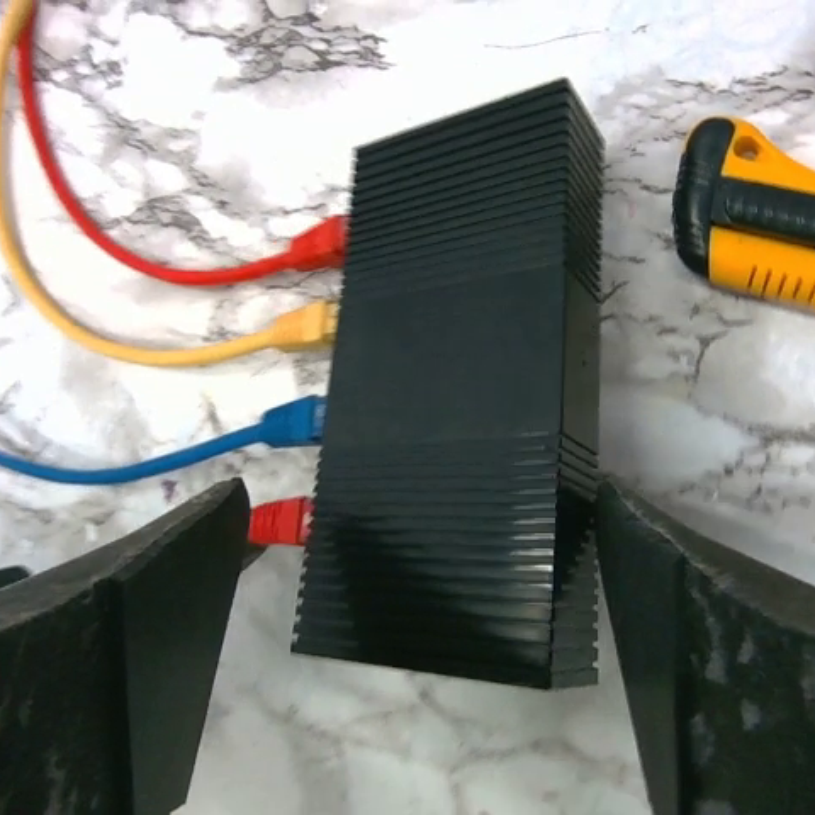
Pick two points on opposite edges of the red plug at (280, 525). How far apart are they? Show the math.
Actual size ~ 1.1 cm
Edge pixels: (279, 502), (281, 544)
Size in pixels = sqrt((281 - 279)**2 + (544 - 502)**2) = 42 px
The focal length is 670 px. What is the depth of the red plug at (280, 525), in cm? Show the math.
Depth = focal length * actual size / size in pixels = 670 * 1.1 / 42 = 17.5 cm
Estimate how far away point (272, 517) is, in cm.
18.2
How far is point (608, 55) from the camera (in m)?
0.190
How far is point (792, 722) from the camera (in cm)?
6.6
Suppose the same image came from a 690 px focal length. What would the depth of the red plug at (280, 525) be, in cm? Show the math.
Depth = focal length * actual size / size in pixels = 690 * 1.1 / 42 = 18.1 cm
